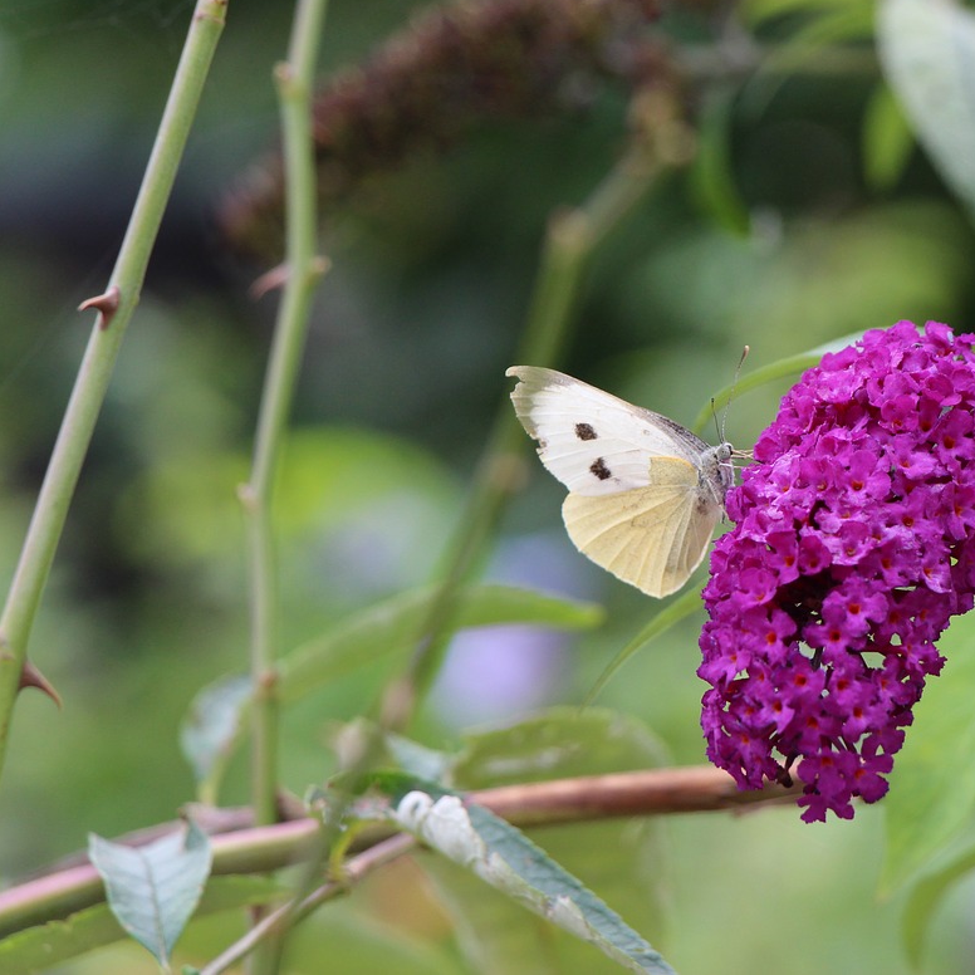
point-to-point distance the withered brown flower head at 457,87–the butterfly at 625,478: 0.098 m
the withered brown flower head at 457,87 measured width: 0.019 m
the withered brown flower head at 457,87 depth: 0.327 m
